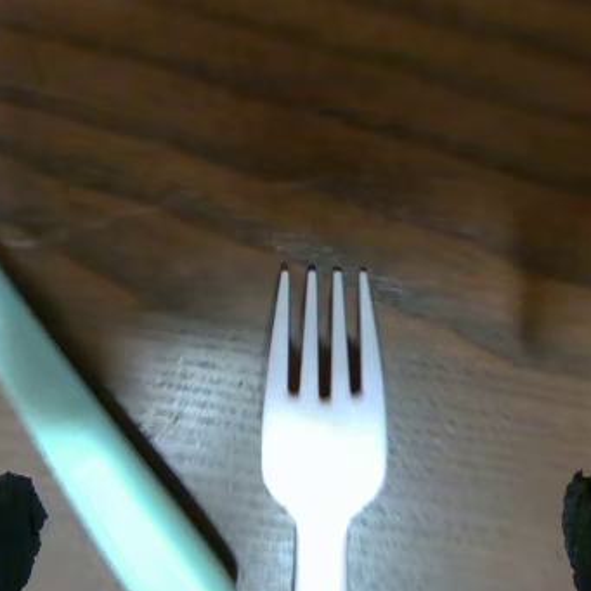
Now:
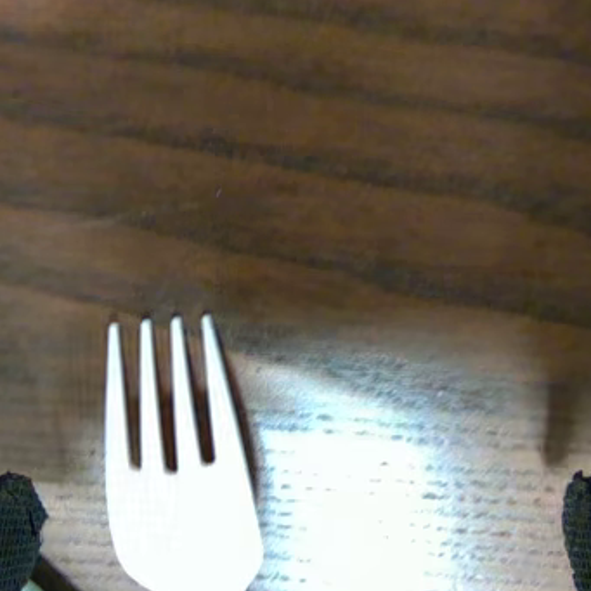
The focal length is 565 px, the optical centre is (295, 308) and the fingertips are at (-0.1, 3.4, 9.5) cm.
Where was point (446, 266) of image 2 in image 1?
[560, 249]
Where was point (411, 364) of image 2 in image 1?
[522, 329]
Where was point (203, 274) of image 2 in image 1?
[366, 237]
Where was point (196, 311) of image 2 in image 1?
[355, 267]
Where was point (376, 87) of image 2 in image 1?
[535, 99]
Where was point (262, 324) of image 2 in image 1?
[406, 284]
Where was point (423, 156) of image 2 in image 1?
[561, 158]
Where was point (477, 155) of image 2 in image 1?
out of view
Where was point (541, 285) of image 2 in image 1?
out of view
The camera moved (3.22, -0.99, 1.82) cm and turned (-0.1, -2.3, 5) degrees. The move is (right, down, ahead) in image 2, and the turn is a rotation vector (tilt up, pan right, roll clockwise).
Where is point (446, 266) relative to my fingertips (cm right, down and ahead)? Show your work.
Match in image 1: (560, 249)
Lens distortion: small
Corrected for the turn = (560, 249) rotated by (0.1, 2.3, -5) degrees = (582, 222)
Shift in x = 582 − 446 = 136 px
Pixels from centre = 582 − 295 = 287 px
Depth = (focal length × move right − pixels from centre × move ahead) ÷ shift = (565 × 3.22 − 287 × 1.82) ÷ 136 = (1819.3 − 522.34) ÷ 136 = 1296.96 ÷ 136 = 9.5 cm
Right of the camera = (x − centre x) × depth ÷ focal length = (446 − 295) × 9.5 ÷ 565 = 2.5 cm
Down from the camera = (y − centre y) × depth ÷ focal length = (266 − 308) × 9.5 ÷ 565 = -0.7 cm
From the fingertips = (right, down, depth) − fingertips = (2.5, -0.7, 9.5) − (-0.1, 3.4, 9.5) = (2.6, -4.1, 0.0) cm
Between the fingers? no
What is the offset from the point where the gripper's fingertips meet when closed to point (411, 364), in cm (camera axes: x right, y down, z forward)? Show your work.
Match in image 1: (522, 329)
Lens distortion: small
Corrected for the turn = (522, 329) rotated by (0.1, 2.3, -5) degrees = (550, 307)
Shift in x = 550 − 411 = 139 px
Pixels from centre = 550 − 295 = 255 px
Depth = (focal length × move right − pixels from centre × move ahead) ÷ shift = (565 × 3.22 − 255 × 1.82) ÷ 139 = (1819.3 − 464.1) ÷ 139 = 1355.2 ÷ 139 = 9.7 cm
Right of the camera = (x − centre x) × depth ÷ focal length = (411 − 295) × 9.7 ÷ 565 = 2.0 cm
Down from the camera = (y − centre y) × depth ÷ focal length = (364 − 308) × 9.7 ÷ 565 = 1.0 cm
From the fingertips = (right, down, depth) − fingertips = (2.0, 1.0, 9.7) − (-0.1, 3.4, 9.5) = (2.1, -2.4, 0.2) cm
Between the fingers? no
